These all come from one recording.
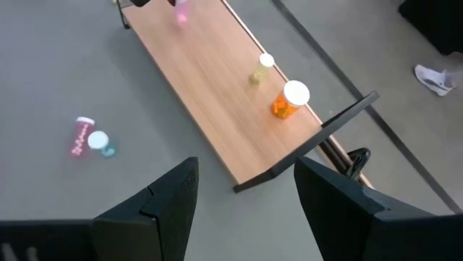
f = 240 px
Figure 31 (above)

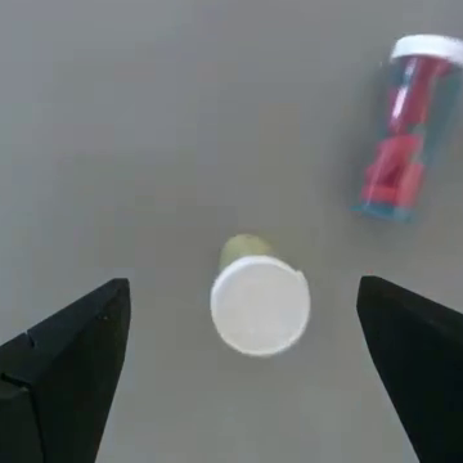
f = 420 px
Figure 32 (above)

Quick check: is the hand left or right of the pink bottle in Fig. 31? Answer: right
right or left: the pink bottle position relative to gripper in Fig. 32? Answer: right
